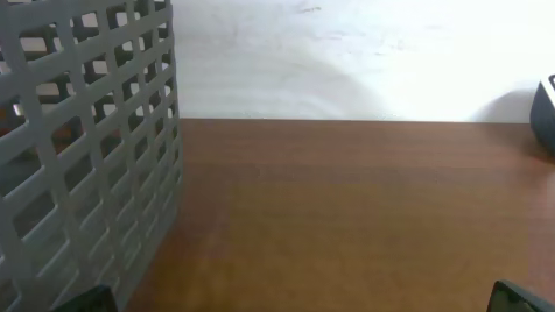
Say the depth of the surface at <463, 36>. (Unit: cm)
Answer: Approximately 54.6 centimeters.
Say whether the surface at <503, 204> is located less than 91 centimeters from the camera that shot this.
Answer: yes
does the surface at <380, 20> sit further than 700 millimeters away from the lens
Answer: no
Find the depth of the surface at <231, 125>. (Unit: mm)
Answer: The depth is 634 millimeters.
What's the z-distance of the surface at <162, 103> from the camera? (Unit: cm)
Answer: Roughly 33.4 centimeters.
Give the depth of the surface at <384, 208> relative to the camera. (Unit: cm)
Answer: Roughly 40.9 centimeters from the viewpoint.
